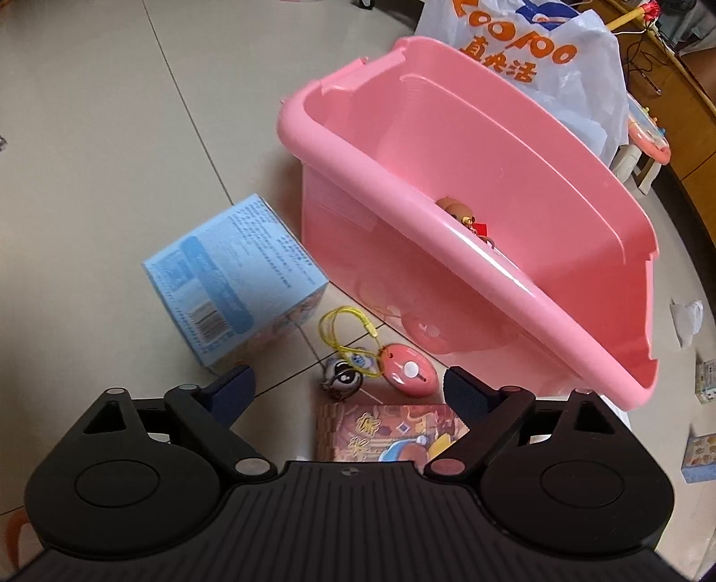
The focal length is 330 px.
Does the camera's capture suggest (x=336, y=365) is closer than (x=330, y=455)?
No

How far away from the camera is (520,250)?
12.39 inches

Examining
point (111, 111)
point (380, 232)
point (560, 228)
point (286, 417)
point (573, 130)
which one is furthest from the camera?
point (573, 130)

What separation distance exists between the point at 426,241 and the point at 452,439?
0.440 feet

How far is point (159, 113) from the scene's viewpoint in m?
0.312

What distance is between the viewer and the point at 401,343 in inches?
10.60

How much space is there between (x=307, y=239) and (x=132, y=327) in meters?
0.161

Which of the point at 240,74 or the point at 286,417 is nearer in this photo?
the point at 286,417

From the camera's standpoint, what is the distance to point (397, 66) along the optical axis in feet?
0.638

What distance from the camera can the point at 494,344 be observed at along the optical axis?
19.2 centimetres

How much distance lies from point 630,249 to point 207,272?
0.337 m

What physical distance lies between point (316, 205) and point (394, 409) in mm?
132

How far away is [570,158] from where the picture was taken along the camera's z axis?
216 mm

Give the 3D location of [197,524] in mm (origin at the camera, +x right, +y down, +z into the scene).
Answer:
(-26, 39, 41)

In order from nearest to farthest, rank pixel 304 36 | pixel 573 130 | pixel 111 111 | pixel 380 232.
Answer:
pixel 380 232
pixel 111 111
pixel 573 130
pixel 304 36

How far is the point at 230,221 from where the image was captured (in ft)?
0.663

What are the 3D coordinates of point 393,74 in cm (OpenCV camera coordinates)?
(3.2, -15.6, 20.2)

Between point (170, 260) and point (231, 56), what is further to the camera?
point (231, 56)

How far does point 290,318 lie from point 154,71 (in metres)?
0.432

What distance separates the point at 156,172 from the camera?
0.283m

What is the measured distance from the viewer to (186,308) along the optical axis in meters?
0.176

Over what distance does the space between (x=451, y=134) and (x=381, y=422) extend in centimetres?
24.2

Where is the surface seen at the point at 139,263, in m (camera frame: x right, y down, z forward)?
(-0.182, -0.024, 0.248)
